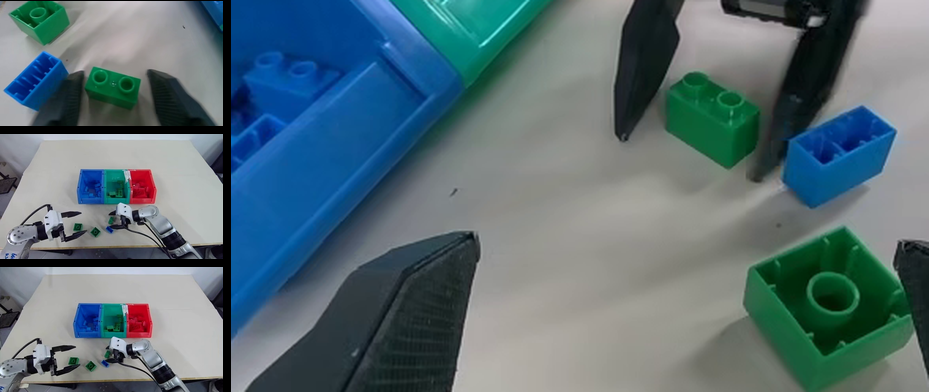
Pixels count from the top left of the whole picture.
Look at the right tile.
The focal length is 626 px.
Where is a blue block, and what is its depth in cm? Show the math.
Location: (839, 154)
Edges: (784, 184), (889, 126)
Size in the image = sqrt((889 - 784)**2 + (184 - 126)**2) = 120 px
True size ~ 3.8 cm
Depth = focal length * true size / size in the image = 626 * 3.8 / 120 = 19.8 cm
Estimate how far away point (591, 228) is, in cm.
21.1
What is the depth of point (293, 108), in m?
0.214
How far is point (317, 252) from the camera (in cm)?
21.1
